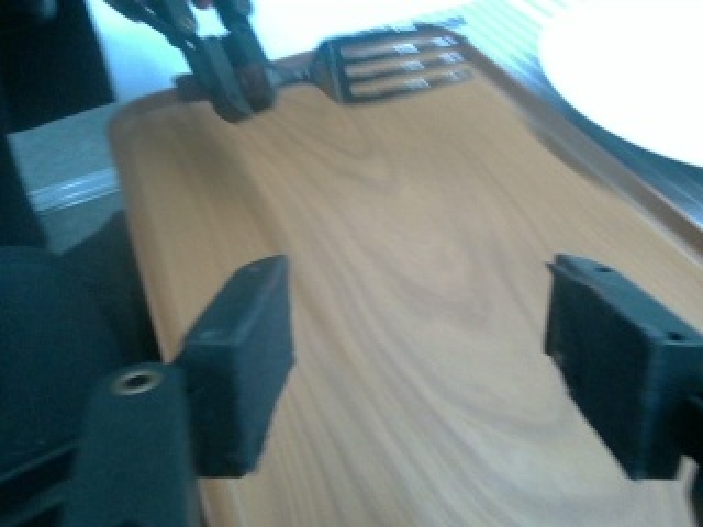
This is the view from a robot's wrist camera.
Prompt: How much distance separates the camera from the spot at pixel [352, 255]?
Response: Approx. 25.2 centimetres.

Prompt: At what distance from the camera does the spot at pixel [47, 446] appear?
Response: Approx. 18.6 centimetres.

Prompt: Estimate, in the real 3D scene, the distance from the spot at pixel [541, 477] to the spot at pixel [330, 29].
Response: Approx. 37.5 centimetres.

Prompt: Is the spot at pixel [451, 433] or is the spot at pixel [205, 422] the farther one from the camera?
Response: The spot at pixel [451, 433].

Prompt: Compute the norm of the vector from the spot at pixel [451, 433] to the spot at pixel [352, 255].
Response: Approx. 10.3 centimetres.

